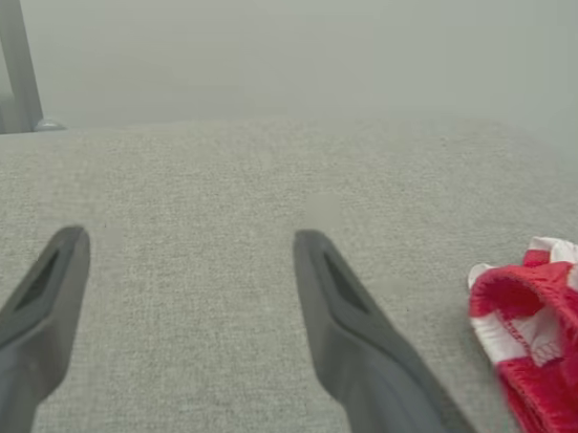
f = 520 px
Distance of the surface at (464, 168) relative to the surface at (128, 283)? I need it in centimeters. Tell me briefly.
My estimate is 22.6 centimetres.
The surface at (13, 179) or the surface at (204, 157): which one is farther away from the camera? Tell me briefly.
That would be the surface at (204, 157).
Using depth, how far is the surface at (204, 157) from the surface at (533, 71)? I need it in centimeters. Tell me briefly.
approx 60.9 centimetres
Could you estimate how far the surface at (464, 168) is from the camera? I need it in centimeters. Tell me briefly.
35.1 centimetres from the camera.
Give me the range from the camera to the surface at (533, 71). I need it in centimeters. Tell me briefly.
It's 78.0 centimetres away.
Does the surface at (531, 420) sit beyond the 8 centimetres mark from the camera? (yes/no)
yes
Distance of the surface at (295, 368) from camera < 50 centimetres? (yes/no)
yes
Find the distance between the surface at (128, 283) and the camera. I need it in centimeters. Tell me briefly.
About 22.5 centimetres.
